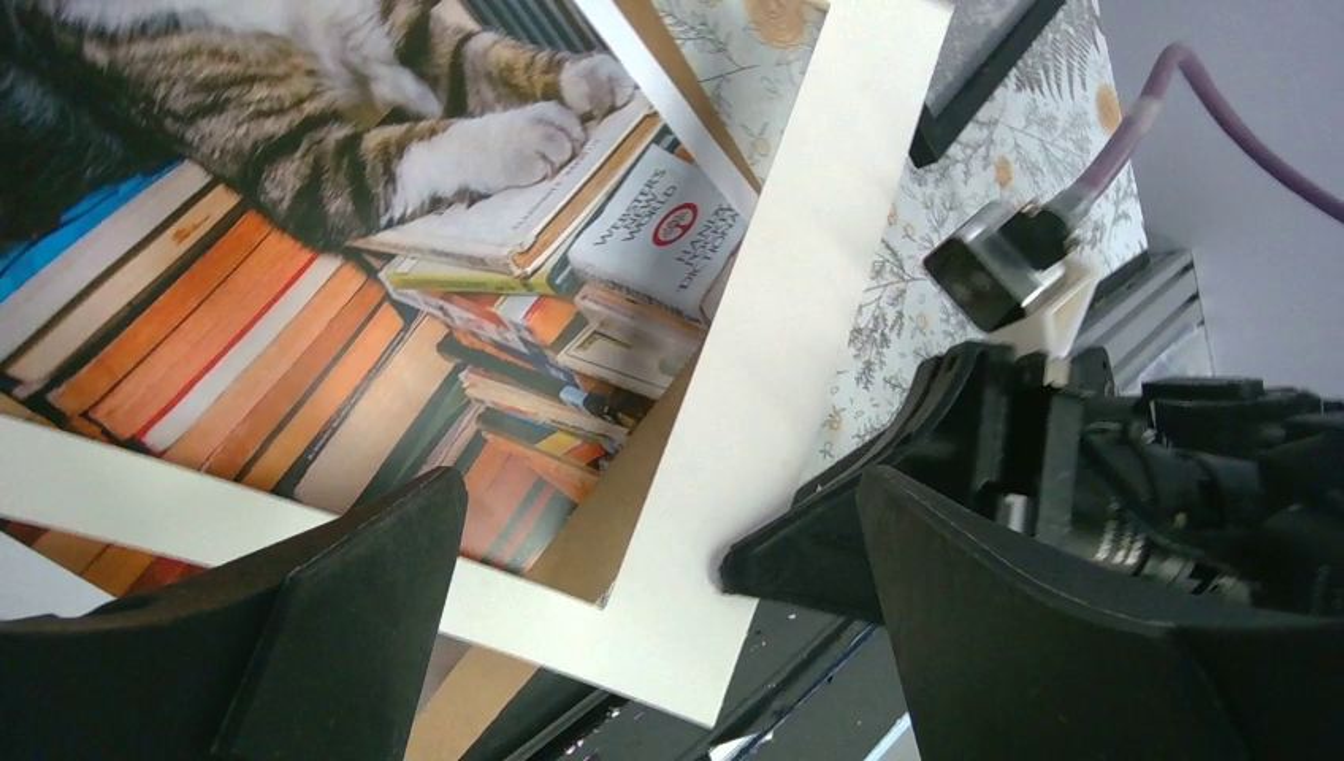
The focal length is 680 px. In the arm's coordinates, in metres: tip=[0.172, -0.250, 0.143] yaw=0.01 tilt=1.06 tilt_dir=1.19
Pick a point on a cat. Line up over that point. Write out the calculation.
Cat: pixel (146, 83)
Spot straight below the gripper: (474, 455)
Offset right in the image: about -0.105 m
Offset up in the image: about 0.113 m
Image right, in the arm's axes = (cos(yaw), sin(yaw)) = (cos(0.01), sin(0.01)) = (1.000, 0.010)
Image up, in the arm's axes = (-sin(yaw), cos(yaw)) = (-0.010, 1.000)
Move = offset right * image right + offset up * image up = -0.105 * (1.000, 0.010) + 0.113 * (-0.010, 1.000) = (-0.106, 0.112) m
Goal = tip + move = (0.172, -0.250) + (-0.106, 0.112) = (0.066, -0.138) m
Length of the move = sqrt((-0.106)^2 + 0.112^2) = 0.154 m
Already lined up (within 0.02 m)? 0.154 >= 0.02, so no
